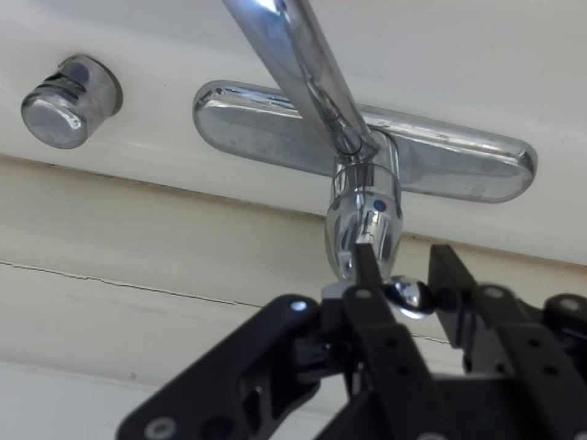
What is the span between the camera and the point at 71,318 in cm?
34.3

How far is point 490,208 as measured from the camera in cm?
37.0

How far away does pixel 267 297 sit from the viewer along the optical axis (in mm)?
374

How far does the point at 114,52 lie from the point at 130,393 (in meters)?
0.235

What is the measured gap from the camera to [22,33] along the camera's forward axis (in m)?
0.320

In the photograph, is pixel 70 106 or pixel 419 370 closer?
pixel 419 370

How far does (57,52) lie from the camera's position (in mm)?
326

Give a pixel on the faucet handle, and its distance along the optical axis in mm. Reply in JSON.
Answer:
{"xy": [367, 232], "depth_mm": 245}

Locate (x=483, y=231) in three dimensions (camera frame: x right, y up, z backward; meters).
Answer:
(0.169, -0.010, -0.390)

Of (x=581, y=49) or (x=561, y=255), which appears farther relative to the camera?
(x=561, y=255)

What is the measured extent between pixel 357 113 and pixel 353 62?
0.092 metres

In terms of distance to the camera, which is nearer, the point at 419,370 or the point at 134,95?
the point at 419,370

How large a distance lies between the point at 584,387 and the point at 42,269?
0.382 metres

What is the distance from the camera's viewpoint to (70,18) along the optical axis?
0.315 meters

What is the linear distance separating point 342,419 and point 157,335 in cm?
28.7

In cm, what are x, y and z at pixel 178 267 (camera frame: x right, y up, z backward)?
(-9.5, -3.9, -37.9)

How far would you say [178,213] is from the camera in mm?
403

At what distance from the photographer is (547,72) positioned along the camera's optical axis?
11.81 inches
